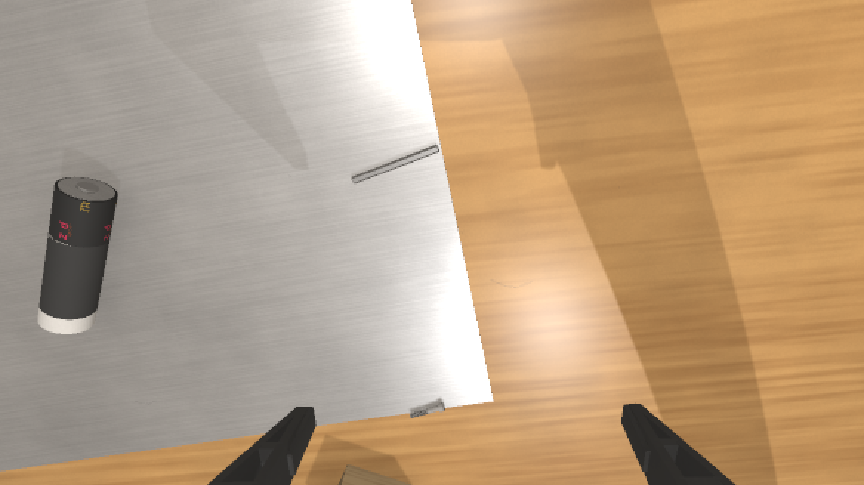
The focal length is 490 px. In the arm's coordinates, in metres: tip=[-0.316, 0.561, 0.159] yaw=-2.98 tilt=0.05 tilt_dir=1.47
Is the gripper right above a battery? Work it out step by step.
Battery: at (76, 253)
Where the gripper would land: (470, 282)
Error right in the image ≈ -0.165 m
Error up in the image ≈ 0.025 m
Image right, in the arm's axes = (cos(yaw), sin(yaw)) = (cos(-2.98), sin(-2.98)) = (-0.987, -0.161)
Image up, in the arm's axes = (-sin(yaw), cos(yaw)) = (0.161, -0.987)
Move = error right × image right + error up × image up = -0.165 × (-0.987, -0.161) + 0.025 × (0.161, -0.987) = (0.167, 0.002) m
New position = tip + move = (-0.316, 0.561) + (0.167, 0.002) = (-0.149, 0.563) m
Distance to move = √(0.167² + 0.002²) = 0.167 m
Lined up (within 0.02 m)? 0.167 ≥ 0.02, so no
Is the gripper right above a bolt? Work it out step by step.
Bolt: at (428, 410)
Where the gripper would land: (470, 282)
Error right in the image ≈ -0.023 m
Error up in the image ≈ -0.073 m
Image right, in the arm's axes = (cos(yaw), sin(yaw)) = (cos(-2.98), sin(-2.98)) = (-0.987, -0.161)
Image up, in the arm's axes = (-sin(yaw), cos(yaw)) = (0.161, -0.987)
Move = error right × image right + error up × image up = -0.023 × (-0.987, -0.161) + (-0.073) × (0.161, -0.987) = (0.011, 0.076) m
New position = tip + move = (-0.316, 0.561) + (0.011, 0.076) = (-0.305, 0.637) m
Distance to move = √(0.011² + 0.076²) = 0.077 m
Lined up (within 0.02 m)? 0.077 ≥ 0.02, so no
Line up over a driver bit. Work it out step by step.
Driver bit: at (395, 164)
Where the gripper would land: (470, 282)
Error right in the image ≈ -0.031 m
Error up in the image ≈ 0.058 m
Image right, in the arm's axes = (cos(yaw), sin(yaw)) = (cos(-2.98), sin(-2.98)) = (-0.987, -0.161)
Image up, in the arm's axes = (-sin(yaw), cos(yaw)) = (0.161, -0.987)
Move = error right × image right + error up × image up = -0.031 × (-0.987, -0.161) + 0.058 × (0.161, -0.987) = (0.040, -0.052) m
New position = tip + move = (-0.316, 0.561) + (0.040, -0.052) = (-0.276, 0.509) m
Distance to move = √(0.040² + (-0.052)²) = 0.066 m
Lined up before moving (within 0.02 m)? 0.066 ≥ 0.02, so no
